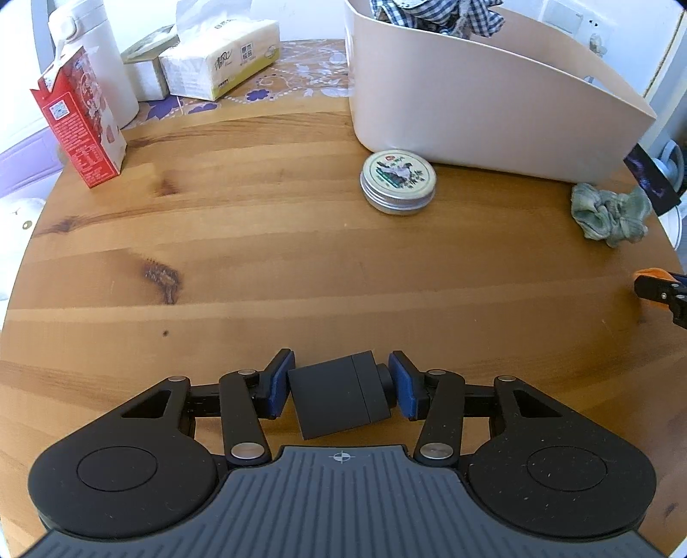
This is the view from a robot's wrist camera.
<question>With an aperture of 91 mm, is the gripper wide enough for the round tin located at x=397, y=181? Yes or no?</question>
<answer>yes</answer>
<question>To bring the round tin located at x=397, y=181 to the tissue pack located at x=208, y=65, is the motion to the right or to the left in the image?</question>
<answer>left</answer>
<question>Which direction, right or left, gets the beige bin located at x=509, y=101 over to the tissue pack?</question>
<answer>left</answer>
